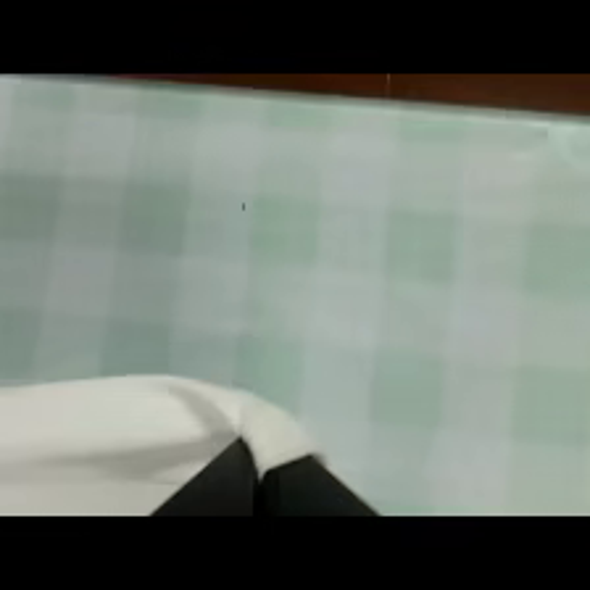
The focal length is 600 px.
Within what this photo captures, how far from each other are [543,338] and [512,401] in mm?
41

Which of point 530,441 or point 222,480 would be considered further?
point 530,441

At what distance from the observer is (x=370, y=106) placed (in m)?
0.37

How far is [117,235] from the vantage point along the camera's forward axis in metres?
0.37

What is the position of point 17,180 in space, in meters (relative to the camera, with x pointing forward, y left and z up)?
(0.380, 0.150, 0.093)

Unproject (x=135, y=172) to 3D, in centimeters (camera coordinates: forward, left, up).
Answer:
(37.6, 7.5, 9.7)

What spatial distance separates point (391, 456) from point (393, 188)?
160 mm

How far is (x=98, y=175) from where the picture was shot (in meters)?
0.38

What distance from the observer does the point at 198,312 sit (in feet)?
1.19

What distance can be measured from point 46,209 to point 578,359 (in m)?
0.33

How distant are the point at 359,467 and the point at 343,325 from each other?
0.08m

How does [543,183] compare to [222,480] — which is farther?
[543,183]

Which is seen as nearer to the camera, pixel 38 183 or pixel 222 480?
pixel 222 480

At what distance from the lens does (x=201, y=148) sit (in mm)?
375

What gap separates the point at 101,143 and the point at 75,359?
13.6 cm

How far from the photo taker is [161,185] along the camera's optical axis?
374mm

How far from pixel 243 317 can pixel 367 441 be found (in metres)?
0.10

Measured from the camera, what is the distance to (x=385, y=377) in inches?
13.83

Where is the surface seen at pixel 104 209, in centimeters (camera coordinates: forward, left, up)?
(37.4, 9.4, 7.4)

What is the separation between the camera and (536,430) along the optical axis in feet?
1.12

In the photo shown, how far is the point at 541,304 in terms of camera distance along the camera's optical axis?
35.2cm
